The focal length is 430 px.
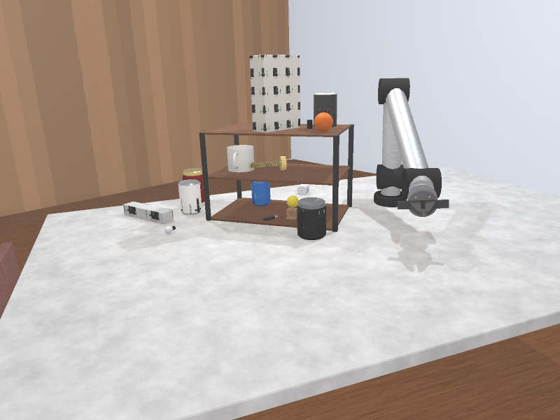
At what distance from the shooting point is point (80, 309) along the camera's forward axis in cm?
91.2

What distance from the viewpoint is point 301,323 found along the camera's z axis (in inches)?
33.08

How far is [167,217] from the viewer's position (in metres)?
1.431

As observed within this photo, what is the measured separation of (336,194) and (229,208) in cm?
43.8

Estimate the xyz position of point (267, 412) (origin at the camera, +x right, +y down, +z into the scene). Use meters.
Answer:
(-0.046, 0.769, 1.649)

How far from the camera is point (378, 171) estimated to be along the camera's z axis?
1.549 meters

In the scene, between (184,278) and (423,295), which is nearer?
(423,295)

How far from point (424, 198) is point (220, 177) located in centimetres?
63.0

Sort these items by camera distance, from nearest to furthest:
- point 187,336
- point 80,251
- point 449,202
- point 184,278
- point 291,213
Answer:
1. point 187,336
2. point 184,278
3. point 80,251
4. point 291,213
5. point 449,202

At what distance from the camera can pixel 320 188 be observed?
1.806 meters

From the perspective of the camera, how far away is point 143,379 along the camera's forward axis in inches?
27.42

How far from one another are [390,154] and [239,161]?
526 millimetres

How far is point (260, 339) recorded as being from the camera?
0.793m

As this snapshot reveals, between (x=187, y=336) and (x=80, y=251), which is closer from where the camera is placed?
(x=187, y=336)

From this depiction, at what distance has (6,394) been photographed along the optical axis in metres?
0.672

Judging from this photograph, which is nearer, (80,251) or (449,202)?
(80,251)

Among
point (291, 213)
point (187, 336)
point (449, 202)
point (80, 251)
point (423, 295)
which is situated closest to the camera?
point (187, 336)

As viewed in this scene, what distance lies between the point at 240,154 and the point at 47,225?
67.9cm

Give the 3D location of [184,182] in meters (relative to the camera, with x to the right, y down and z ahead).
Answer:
(-0.331, -0.096, 1.504)

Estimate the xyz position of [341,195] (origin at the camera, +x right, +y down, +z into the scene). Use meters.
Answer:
(0.239, -0.056, 1.697)

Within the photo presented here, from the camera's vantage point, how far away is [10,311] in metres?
0.911

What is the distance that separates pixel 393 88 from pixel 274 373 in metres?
1.102

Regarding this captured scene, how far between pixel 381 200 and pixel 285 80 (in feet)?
1.779
